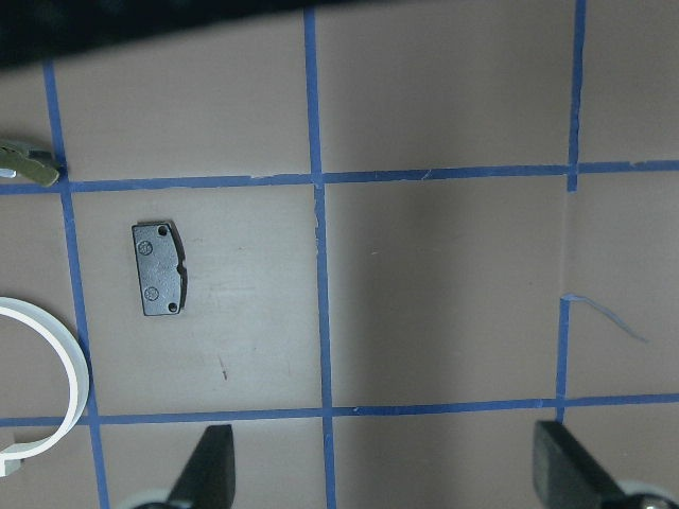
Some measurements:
Give me the range from the camera to the spot at (109, 279). Tell me briefly. Answer: Close to 48.3 cm.
distance from camera to the spot at (345, 190)? Tell me briefly. Answer: Approximately 47.0 cm.
What distance separates the spot at (636, 473) from the camera? Tell me briefly. Answer: Approximately 52.7 cm.
What's the distance from my viewpoint to the spot at (159, 49)? Tell me briefly. Answer: The depth is 44.7 cm.
Depth to the spot at (499, 162), please. Tell me briefly. Answer: The depth is 46.7 cm.
